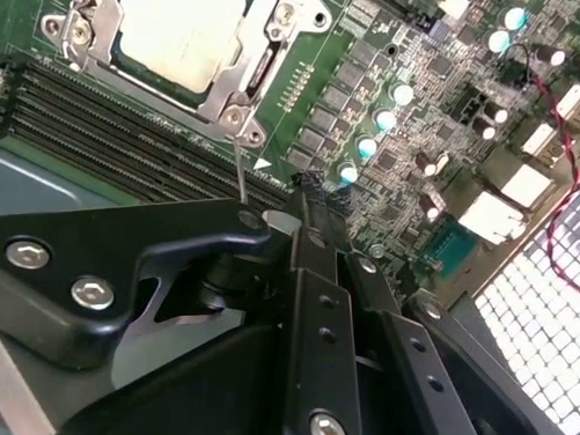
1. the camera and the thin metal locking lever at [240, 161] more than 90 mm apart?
Yes
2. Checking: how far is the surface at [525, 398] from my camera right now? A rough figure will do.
Approximately 96 mm.
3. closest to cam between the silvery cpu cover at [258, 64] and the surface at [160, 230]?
The surface at [160, 230] is nearer the lens.
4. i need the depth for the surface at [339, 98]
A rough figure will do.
I'd estimate 194 mm.
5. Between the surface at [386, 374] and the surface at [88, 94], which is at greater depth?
The surface at [88, 94], I'd say.
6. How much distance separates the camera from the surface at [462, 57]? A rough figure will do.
The surface at [462, 57] sits about 194 mm away.
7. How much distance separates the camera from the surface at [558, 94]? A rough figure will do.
The depth is 190 mm.
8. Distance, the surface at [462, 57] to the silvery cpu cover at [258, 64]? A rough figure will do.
Around 84 mm, point to point.
